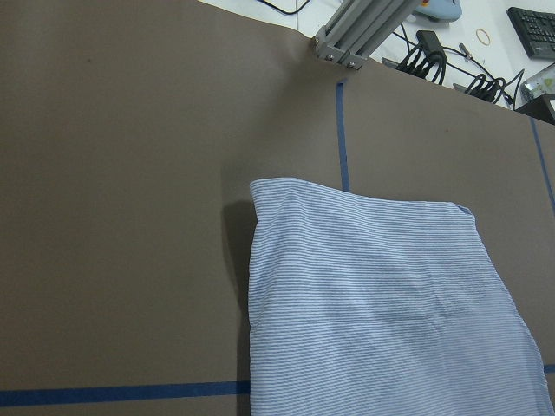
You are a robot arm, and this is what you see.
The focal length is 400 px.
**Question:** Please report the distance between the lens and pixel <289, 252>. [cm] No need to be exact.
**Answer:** Close to 36 centimetres.

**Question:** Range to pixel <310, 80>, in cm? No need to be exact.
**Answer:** Around 48 centimetres.

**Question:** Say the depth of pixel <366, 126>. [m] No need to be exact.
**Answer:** 0.50 metres.

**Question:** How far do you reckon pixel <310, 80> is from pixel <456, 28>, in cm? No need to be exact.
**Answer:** 58 centimetres or so.

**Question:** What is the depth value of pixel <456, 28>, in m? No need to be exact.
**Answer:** Close to 0.88 metres.

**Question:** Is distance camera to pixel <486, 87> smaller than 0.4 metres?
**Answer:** no

